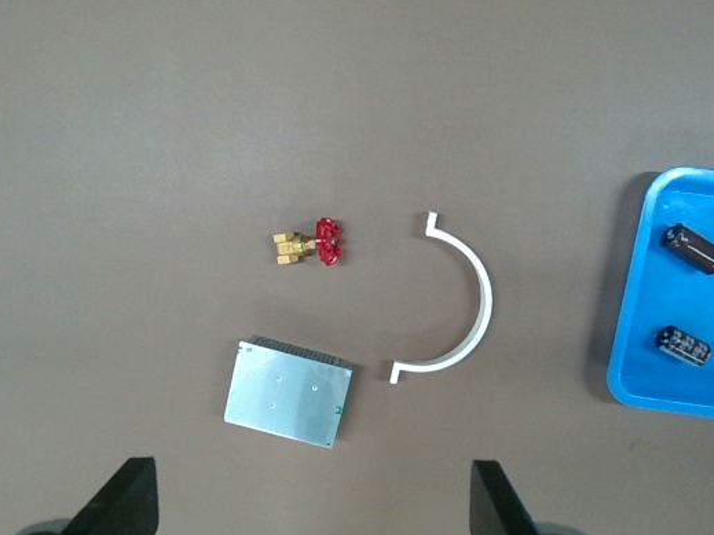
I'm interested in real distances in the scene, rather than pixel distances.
**Question:** Please compute the straight-line distance between point (130,132) and point (242,231).
**Answer:** Around 0.170 m.

**Question:** Where along the depth axis is point (242,231), counting from the camera?
**Answer:** Around 0.615 m.

**Question:** How far away from the viewer does point (198,387) sit?
**Answer:** Around 0.640 m.

**Question:** From this vantage point, how far off is point (95,299)?
**Answer:** Around 0.633 m.

**Question:** What's the distance to point (33,150) from the camera position?
**Answer:** Around 0.614 m.

**Question:** What's the distance to point (234,505) from the camera position?
**Answer:** Around 0.656 m.

**Question:** What distance separates point (130,132) from the camera?
**Answer:** Around 0.607 m.

